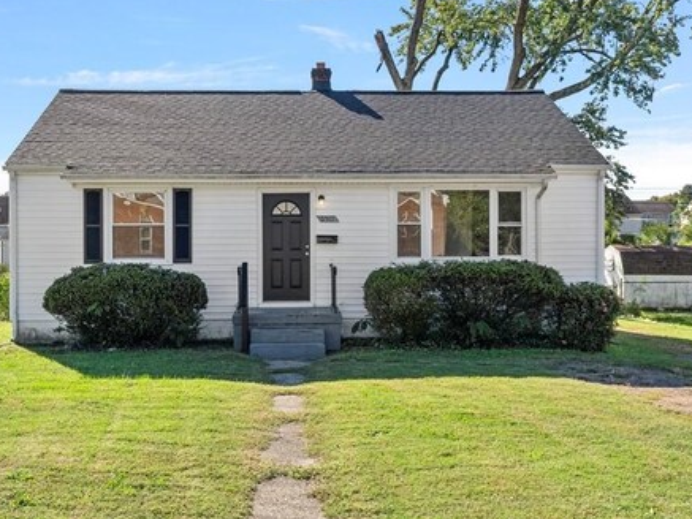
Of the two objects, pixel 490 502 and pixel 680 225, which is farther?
pixel 680 225

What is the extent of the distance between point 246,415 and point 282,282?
263 inches

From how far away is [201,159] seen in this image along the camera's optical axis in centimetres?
1433

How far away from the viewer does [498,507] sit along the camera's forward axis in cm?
521

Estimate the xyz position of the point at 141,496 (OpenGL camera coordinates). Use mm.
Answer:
(-1400, -1622, -5282)

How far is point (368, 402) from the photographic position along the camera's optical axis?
8250mm

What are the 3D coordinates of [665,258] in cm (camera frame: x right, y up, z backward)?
(1027, 3, -2546)

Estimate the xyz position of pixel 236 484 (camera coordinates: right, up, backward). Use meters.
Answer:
(-0.79, -1.63, -5.60)

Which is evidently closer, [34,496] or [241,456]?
[34,496]

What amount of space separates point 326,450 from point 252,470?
32.0 inches

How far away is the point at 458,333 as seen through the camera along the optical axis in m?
13.3

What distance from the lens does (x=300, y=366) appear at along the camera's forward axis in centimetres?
1155

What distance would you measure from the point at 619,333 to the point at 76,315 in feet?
38.5

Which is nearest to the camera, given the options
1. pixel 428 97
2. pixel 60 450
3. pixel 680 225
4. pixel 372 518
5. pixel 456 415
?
pixel 372 518

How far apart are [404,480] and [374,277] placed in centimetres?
810

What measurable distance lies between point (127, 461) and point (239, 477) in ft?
3.06

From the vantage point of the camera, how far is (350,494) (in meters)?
5.45

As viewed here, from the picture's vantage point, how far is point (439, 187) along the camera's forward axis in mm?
14465

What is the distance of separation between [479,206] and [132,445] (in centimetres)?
955

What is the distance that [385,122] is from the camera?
53.1ft

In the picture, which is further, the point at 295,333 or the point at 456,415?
the point at 295,333

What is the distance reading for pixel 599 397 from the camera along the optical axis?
28.3 ft

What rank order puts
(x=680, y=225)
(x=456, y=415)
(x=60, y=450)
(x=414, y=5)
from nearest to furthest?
(x=60, y=450) < (x=456, y=415) < (x=414, y=5) < (x=680, y=225)
